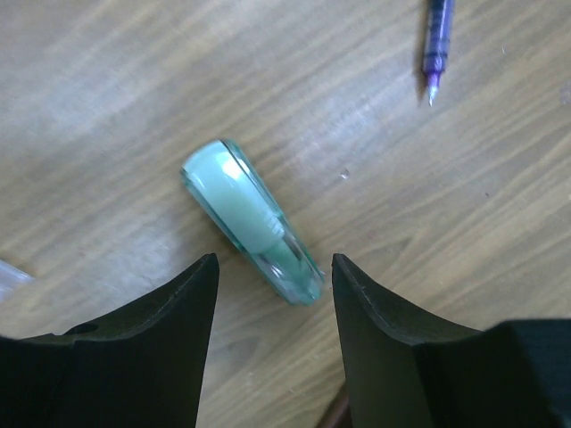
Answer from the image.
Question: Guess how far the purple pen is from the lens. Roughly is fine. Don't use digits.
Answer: Fourteen centimetres.

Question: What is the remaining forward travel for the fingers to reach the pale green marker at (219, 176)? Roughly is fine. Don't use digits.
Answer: Two centimetres.

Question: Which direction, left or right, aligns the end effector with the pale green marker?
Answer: Left.

